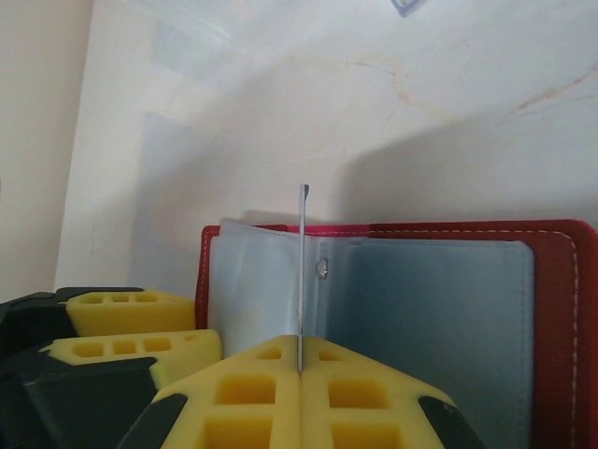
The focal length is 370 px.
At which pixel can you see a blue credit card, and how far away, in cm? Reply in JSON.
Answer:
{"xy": [304, 263], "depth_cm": 13.3}

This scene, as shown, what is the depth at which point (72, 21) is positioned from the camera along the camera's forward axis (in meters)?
0.654

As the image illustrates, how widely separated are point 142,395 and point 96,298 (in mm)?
73

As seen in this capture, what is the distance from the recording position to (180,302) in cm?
18.3

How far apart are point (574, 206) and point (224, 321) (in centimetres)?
13.2

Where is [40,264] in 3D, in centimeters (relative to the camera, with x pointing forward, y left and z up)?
(58.9, 41.6, -6.4)

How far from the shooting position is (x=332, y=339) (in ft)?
0.412

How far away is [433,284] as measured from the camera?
10.2 centimetres

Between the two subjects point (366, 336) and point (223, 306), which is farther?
point (223, 306)

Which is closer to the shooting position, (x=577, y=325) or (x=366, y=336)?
(x=577, y=325)

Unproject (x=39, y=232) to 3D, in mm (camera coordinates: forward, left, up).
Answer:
(593, 420, -13)

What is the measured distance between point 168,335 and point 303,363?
0.298 feet

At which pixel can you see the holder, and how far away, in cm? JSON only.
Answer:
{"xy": [448, 310], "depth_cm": 9.8}

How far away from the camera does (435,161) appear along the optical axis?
0.109 m

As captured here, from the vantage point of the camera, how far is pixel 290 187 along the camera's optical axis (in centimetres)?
15.8

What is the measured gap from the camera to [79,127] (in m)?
0.563

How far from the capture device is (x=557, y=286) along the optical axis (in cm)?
8.0

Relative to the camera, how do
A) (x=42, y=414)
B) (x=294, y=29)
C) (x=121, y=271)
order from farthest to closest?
(x=121, y=271) → (x=294, y=29) → (x=42, y=414)

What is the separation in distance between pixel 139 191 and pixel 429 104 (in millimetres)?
259
